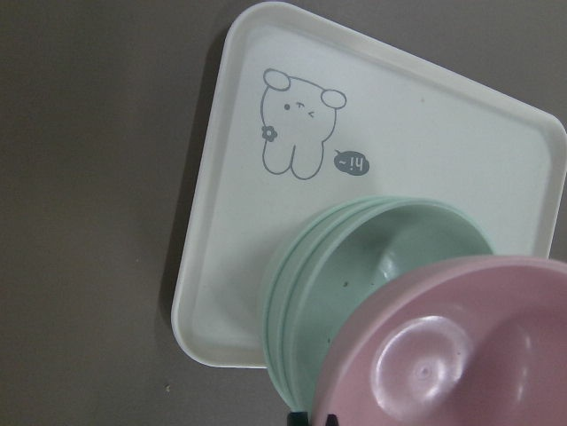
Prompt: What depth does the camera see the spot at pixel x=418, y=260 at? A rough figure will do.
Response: 10 in.

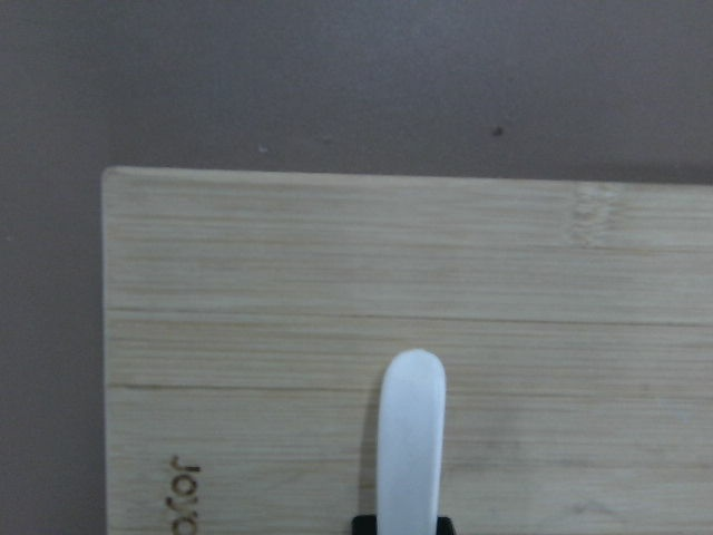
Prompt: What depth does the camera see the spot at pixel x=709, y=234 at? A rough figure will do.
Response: 6 in.

